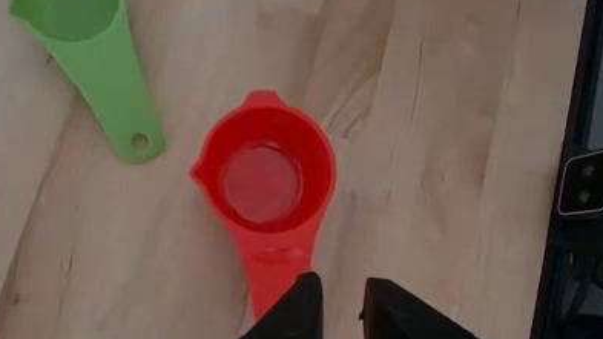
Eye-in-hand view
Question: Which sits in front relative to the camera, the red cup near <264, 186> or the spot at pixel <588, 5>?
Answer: That's the red cup near <264, 186>.

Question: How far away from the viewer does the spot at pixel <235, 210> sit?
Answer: 12 in or so.

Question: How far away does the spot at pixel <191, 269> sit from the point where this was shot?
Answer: The camera is 12 in from the spot at pixel <191, 269>.

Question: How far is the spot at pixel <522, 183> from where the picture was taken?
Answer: Roughly 14 in from the viewpoint.

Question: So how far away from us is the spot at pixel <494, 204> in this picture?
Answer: 14 in, roughly.

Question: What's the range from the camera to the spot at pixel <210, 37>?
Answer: It's 13 in away.

